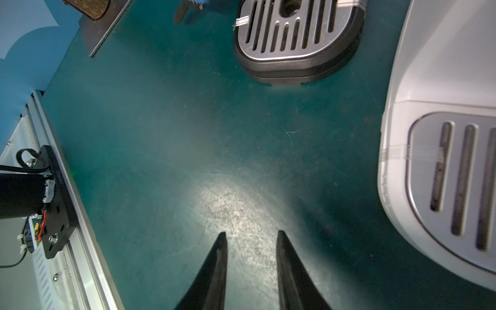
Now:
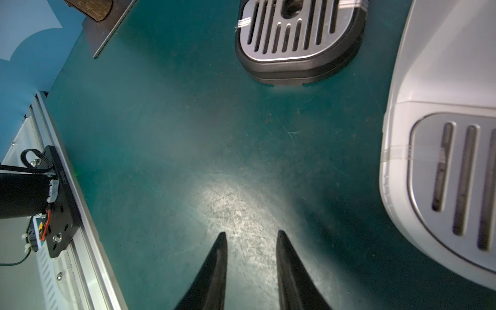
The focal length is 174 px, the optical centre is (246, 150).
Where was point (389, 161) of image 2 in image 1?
[388, 161]
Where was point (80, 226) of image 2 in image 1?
[77, 227]
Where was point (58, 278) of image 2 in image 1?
[54, 279]
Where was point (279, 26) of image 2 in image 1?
[277, 25]
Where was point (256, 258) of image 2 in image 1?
[254, 259]
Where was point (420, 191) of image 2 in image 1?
[418, 191]
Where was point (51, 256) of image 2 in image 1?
[47, 256]
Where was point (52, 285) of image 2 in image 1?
[48, 286]
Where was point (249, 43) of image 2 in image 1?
[247, 42]
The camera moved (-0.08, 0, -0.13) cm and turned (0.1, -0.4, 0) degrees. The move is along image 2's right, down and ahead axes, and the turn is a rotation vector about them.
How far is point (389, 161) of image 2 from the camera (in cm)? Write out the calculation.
Same point in image 1: (388, 161)
Lens distortion: small
Corrected for the turn = (388, 161) rotated by (-0.1, 0.4, 0) degrees = (390, 161)
Shift in x = 390 − 389 = 1 px, too small to triangulate
Depth by eye ≈ 11.2 cm
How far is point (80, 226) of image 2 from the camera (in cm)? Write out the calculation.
Same point in image 1: (77, 227)
Lens distortion: small
Corrected for the turn = (77, 227) rotated by (-0.1, 0.4, 0) degrees = (79, 227)
Shift in x = 79 − 80 = -1 px, too small to triangulate
Depth by eye ≈ 26.1 cm
